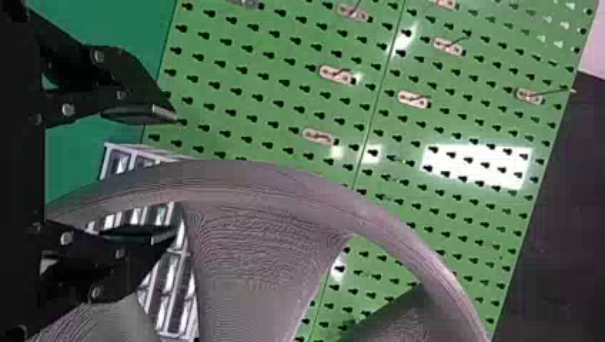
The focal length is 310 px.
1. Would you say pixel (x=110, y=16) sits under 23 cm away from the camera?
No.
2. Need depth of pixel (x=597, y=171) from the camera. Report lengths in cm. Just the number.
88.5
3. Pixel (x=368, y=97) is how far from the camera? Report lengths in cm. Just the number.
73.0
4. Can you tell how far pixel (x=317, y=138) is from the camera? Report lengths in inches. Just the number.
28.5
